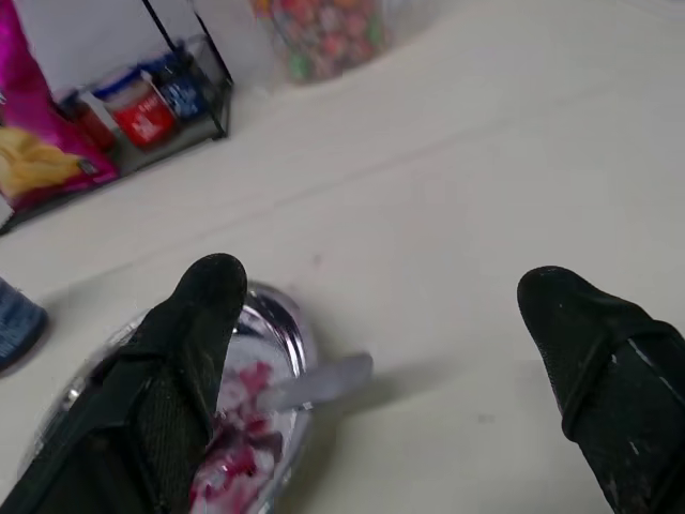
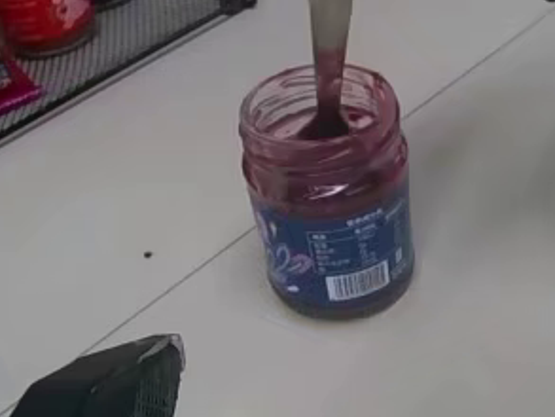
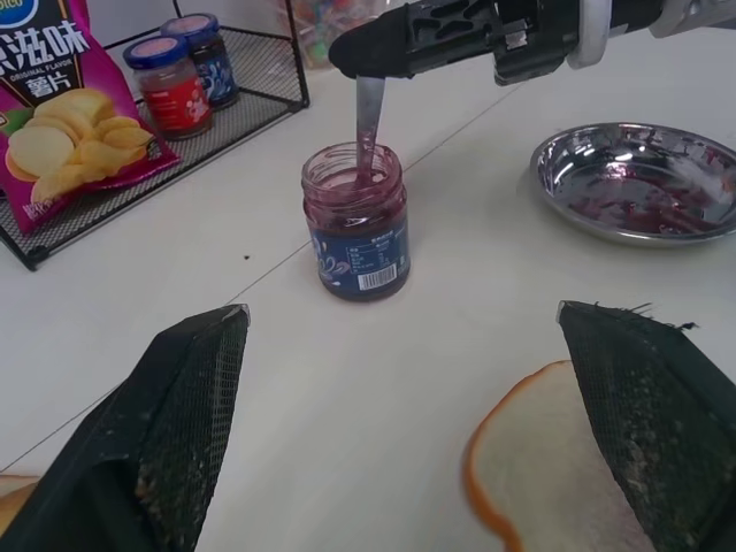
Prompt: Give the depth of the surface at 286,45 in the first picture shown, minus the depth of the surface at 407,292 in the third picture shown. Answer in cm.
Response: 16.1 centimetres.

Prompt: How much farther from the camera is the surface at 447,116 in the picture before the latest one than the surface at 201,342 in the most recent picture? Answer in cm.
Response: 30.3 centimetres.

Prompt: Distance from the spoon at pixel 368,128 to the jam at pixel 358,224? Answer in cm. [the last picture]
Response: 5.1 centimetres.

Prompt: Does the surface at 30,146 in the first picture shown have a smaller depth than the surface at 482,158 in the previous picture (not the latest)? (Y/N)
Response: N.

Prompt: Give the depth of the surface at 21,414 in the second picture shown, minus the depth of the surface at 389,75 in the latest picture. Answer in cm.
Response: -13.8 centimetres.

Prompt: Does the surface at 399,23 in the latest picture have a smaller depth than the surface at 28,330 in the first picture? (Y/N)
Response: Y.

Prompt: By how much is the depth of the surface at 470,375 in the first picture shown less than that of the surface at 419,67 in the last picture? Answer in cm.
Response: 4.5 centimetres.

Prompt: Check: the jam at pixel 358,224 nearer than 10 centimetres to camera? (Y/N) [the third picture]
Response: N.

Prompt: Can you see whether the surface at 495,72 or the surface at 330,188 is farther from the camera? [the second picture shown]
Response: The surface at 495,72.

